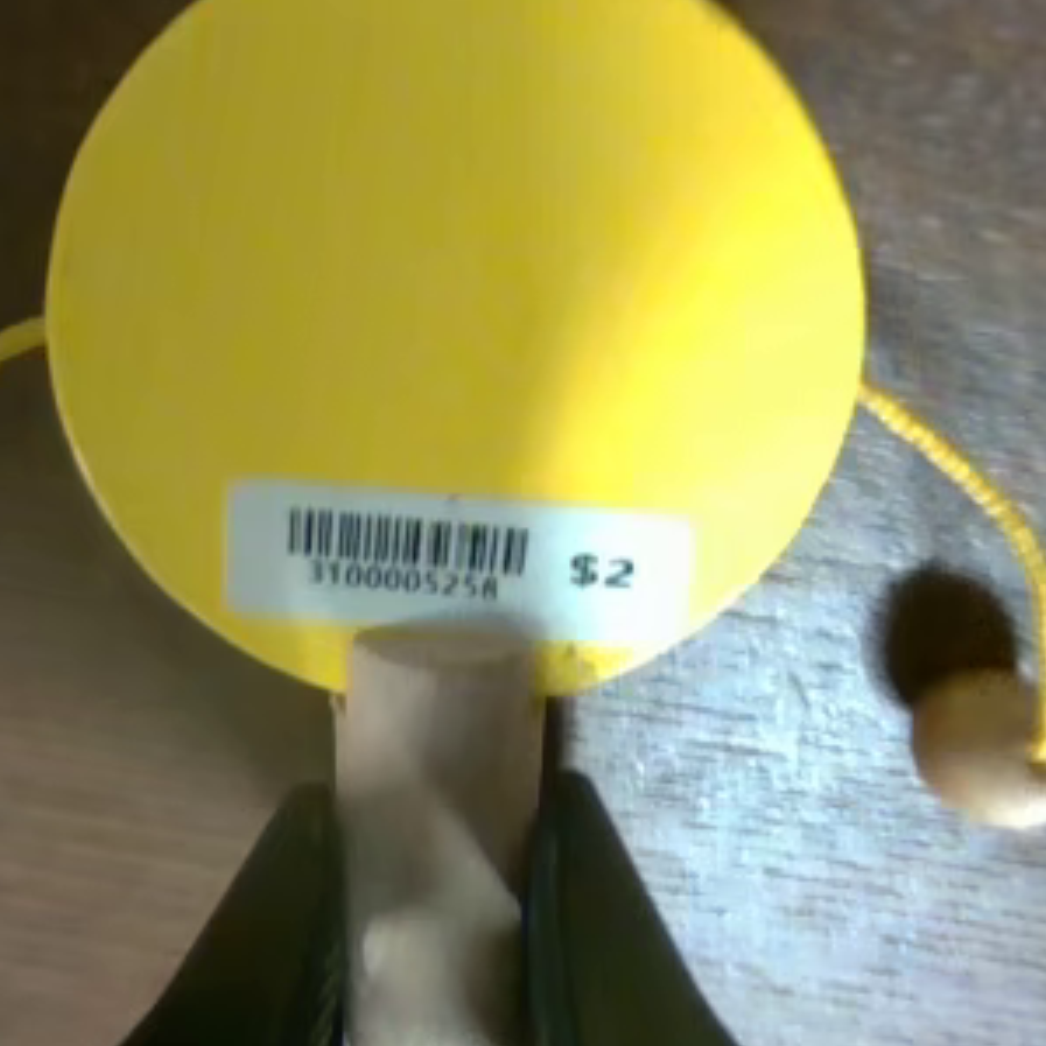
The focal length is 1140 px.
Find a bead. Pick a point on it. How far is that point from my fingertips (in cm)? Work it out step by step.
Where the fingertips would meet: at (396, 843), depth: about 9.5 cm
Bead: at (1012, 792), depth: about 8.9 cm
Ahead = object depth - fingertip depth = 8.9 - 9.5 = -0.6 cm
Right of the fingertips: about 4.8 cm
Down from the fingertips: about -0.6 cm
Straight-line distance = sqrt(ahead^2 + right^2 + down^2) = sqrt((-0.6)^2 + 4.8^2 + (-0.6)^2) = 4.9 cm
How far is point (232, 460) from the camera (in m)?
0.07
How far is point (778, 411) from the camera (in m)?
0.07
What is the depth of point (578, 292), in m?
0.07
